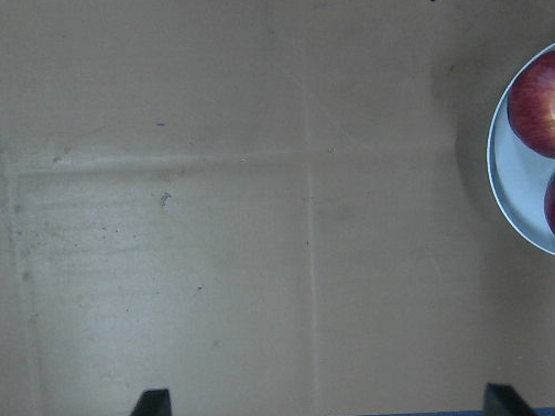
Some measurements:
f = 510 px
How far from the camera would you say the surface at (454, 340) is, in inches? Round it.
17 inches

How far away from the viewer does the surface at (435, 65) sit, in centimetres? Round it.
41 centimetres

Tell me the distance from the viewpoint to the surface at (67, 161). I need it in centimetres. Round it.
43 centimetres

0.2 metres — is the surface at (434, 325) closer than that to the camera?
no

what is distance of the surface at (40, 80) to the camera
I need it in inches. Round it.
16 inches

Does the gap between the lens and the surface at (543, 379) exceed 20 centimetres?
yes

